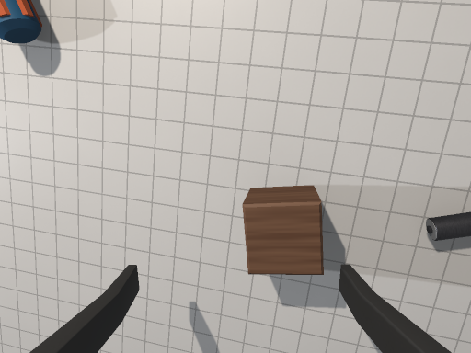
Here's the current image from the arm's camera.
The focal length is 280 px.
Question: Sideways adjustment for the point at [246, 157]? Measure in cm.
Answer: Roughly 0.4 cm right.

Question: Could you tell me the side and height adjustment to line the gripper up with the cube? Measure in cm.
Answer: I'd say 1.8 cm right and 2.5 cm up.

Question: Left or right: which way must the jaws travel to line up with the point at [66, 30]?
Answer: Left, I think.

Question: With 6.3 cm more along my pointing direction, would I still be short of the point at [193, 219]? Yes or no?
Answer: no

